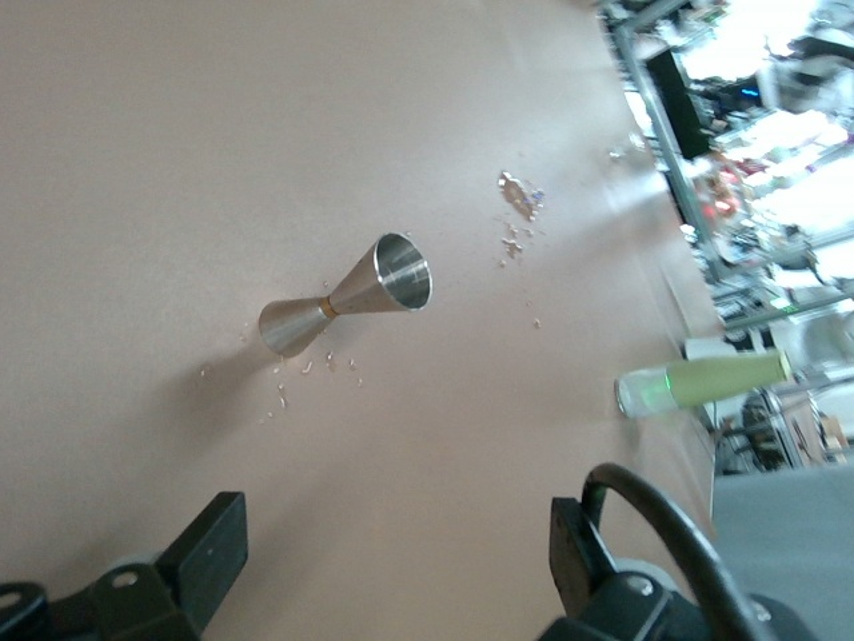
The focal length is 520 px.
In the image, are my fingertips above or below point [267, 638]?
above
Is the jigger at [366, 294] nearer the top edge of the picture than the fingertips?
yes
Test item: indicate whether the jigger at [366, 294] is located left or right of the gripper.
left
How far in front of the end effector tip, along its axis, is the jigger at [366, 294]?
13.6 cm
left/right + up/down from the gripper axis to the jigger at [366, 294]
left 2.7 cm, up 6.9 cm
